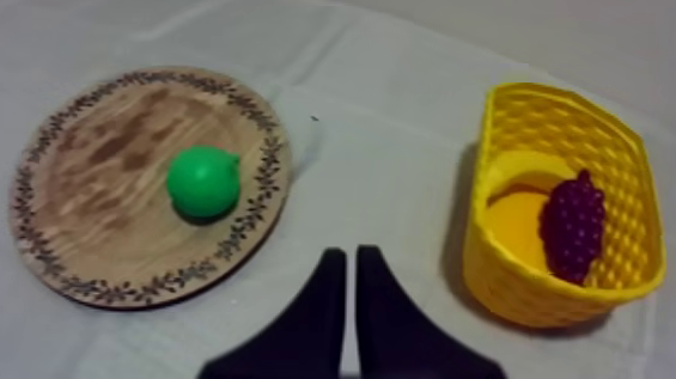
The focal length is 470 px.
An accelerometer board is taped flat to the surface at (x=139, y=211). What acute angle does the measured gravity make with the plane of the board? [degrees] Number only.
88
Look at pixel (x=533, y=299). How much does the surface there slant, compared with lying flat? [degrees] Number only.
82
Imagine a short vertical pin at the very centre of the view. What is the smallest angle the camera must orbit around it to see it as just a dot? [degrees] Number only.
36
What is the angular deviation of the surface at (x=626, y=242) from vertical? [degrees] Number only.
18
